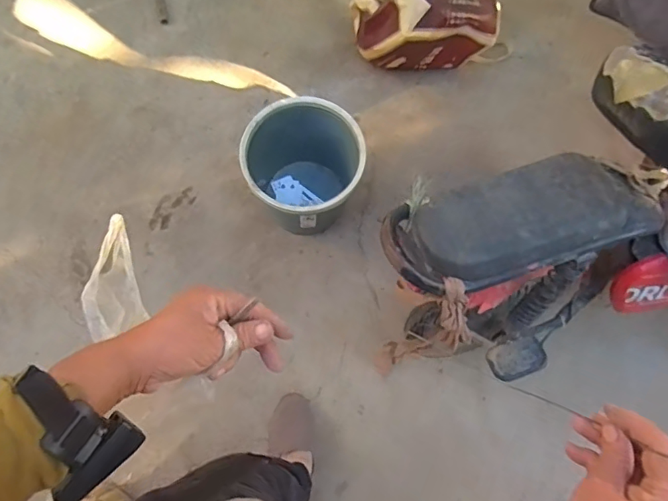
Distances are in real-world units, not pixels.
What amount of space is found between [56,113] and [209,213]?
1.804ft

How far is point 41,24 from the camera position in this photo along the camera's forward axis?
149.8cm

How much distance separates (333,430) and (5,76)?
4.431ft

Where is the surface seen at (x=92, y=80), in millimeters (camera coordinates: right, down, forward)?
(-695, -494, 1437)

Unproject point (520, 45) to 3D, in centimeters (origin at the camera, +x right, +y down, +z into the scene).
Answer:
(56.8, -63.0, 153.2)

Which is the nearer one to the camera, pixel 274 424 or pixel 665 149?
pixel 665 149

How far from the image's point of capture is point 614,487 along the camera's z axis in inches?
14.36

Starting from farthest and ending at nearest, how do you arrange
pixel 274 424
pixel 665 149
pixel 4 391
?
pixel 274 424
pixel 665 149
pixel 4 391

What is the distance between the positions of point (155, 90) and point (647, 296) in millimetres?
1322

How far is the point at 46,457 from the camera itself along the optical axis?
1.145 feet

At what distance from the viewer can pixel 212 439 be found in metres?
1.167

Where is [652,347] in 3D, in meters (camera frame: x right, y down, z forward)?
(0.795, 0.238, 1.303)

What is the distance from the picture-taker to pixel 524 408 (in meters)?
1.201

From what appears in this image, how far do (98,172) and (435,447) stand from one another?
1108mm

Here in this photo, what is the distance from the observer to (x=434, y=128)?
1450 millimetres

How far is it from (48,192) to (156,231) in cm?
32.6

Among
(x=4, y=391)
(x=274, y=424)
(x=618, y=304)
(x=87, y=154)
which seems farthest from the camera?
(x=87, y=154)

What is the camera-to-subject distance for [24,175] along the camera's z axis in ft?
4.498

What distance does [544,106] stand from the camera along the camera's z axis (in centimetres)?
145.1

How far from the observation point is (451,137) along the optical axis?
145.8 cm

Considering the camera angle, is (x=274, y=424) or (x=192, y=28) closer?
(x=274, y=424)

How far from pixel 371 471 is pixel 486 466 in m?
0.261

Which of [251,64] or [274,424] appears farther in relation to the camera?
[251,64]
